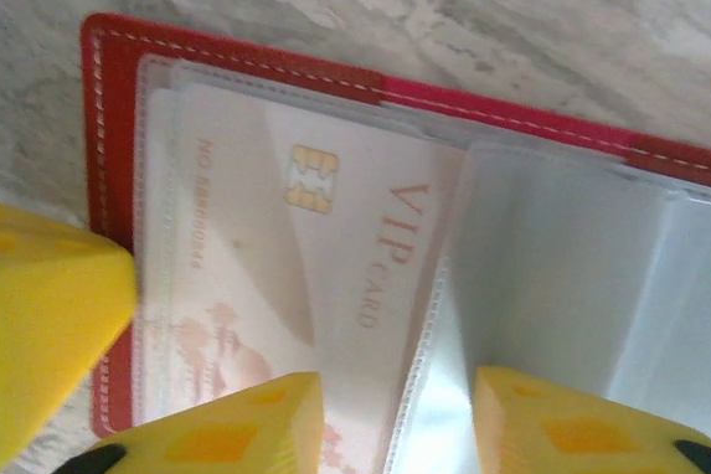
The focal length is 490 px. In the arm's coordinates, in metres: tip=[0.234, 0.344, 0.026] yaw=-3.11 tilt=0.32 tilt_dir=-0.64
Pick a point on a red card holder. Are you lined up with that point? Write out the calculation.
Red card holder: pixel (114, 41)
Going straight down, the gripper lands at: (402, 384)
Offset right in the image ~ -0.058 m
Offset up in the image ~ 0.067 m
Image right, in the arm's axes = (cos(yaw), sin(yaw)) = (cos(-3.11), sin(-3.11)) = (-1.000, -0.032)
Image up, in the arm's axes = (-sin(yaw), cos(yaw)) = (0.032, -1.000)
Move = offset right * image right + offset up * image up = -0.058 * (-1.000, -0.032) + 0.067 * (0.032, -1.000) = (0.060, -0.065) m
New position = tip + move = (0.234, 0.344) + (0.060, -0.065) = (0.294, 0.279) m
Distance to move = sqrt(0.060**2 + (-0.065)**2) = 0.088 m
Lined up (within 0.02 m)? 0.088 >= 0.02, so no
